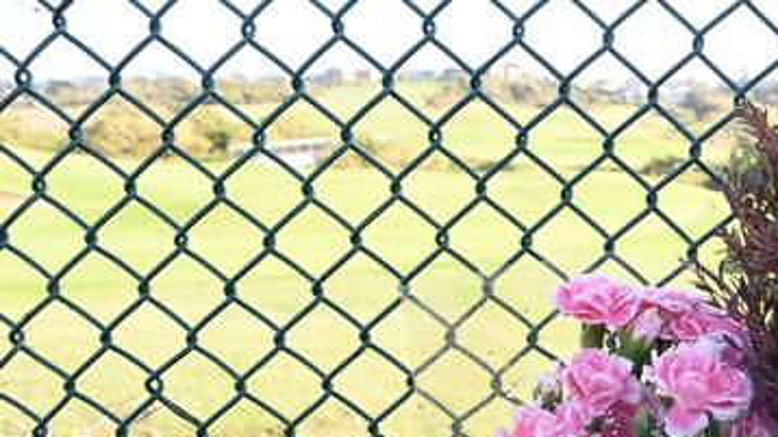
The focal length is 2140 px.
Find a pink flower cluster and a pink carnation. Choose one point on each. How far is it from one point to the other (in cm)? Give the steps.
Pink flower cluster: at (637, 396), depth ≈ 119.7 cm
Pink carnation: at (698, 385), depth ≈ 116.0 cm
Gap in the image plane ≈ 3.5 cm
Depth gap = 119.7 − 116.0 = 3.7 cm
Straight-line distance = √(gap in the image plane² + depth gap²) = √(3.5² + 3.7²) = 5.1 cm
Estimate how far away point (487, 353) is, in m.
1.364
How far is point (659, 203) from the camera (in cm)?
152.5
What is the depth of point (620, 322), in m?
1.219
